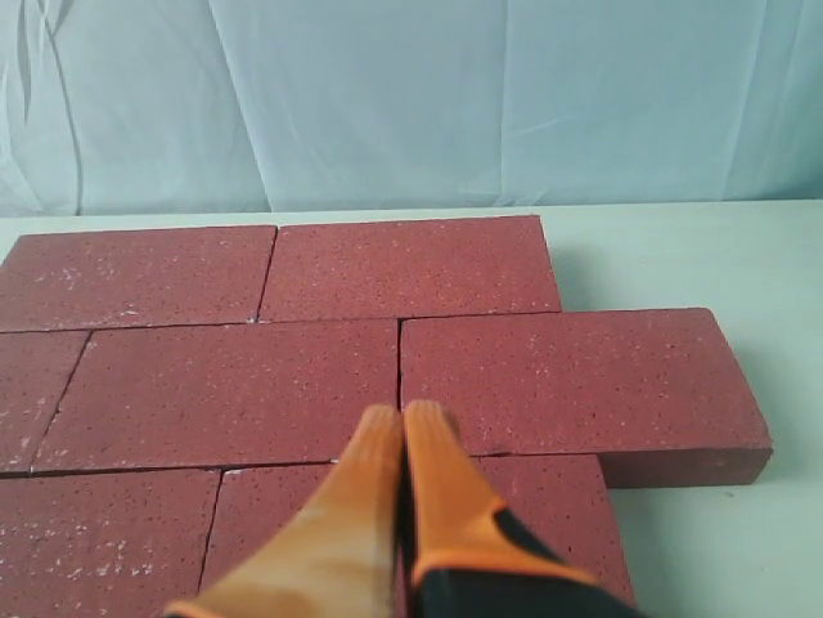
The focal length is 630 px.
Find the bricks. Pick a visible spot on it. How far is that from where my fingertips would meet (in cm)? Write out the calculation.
Where the fingertips would meet: pixel (406, 451), depth ~ 12.0 cm
Bricks: pixel (232, 385), depth ~ 45.3 cm
Forward = object depth - fingertip depth = 45.3 - 12.0 = 33.3 cm
Right of the fingertips ~ -12.6 cm
Down from the fingertips ~ 4.1 cm
Total distance = sqrt(forward**2 + right**2 + down**2) = sqrt(33.3**2 + (-12.6)**2 + 4.1**2) = 35.8 cm
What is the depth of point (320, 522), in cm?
7.6
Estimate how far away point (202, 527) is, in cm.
38.2
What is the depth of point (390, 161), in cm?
63.8
